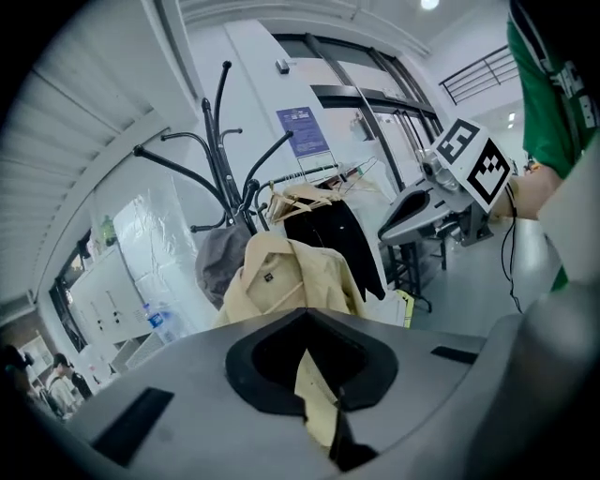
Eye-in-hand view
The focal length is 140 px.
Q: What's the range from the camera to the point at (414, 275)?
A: Roughly 1178 millimetres.
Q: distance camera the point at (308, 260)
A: The camera is 325 millimetres from the point at (308, 260).
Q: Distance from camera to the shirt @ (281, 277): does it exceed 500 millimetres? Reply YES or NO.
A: NO
